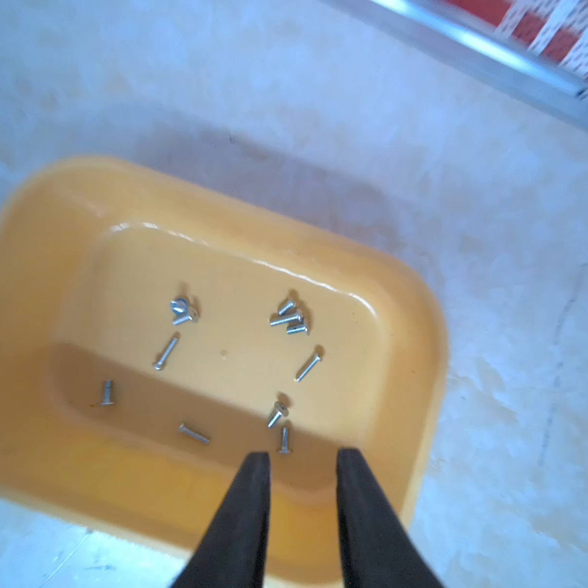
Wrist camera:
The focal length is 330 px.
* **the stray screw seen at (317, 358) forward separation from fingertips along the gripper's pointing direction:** 4.8in
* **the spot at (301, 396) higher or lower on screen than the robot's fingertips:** higher
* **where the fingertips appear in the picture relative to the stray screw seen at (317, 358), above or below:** below
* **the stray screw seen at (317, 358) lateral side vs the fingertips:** right
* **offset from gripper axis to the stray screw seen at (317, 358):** right 0.5in / down 2.1in
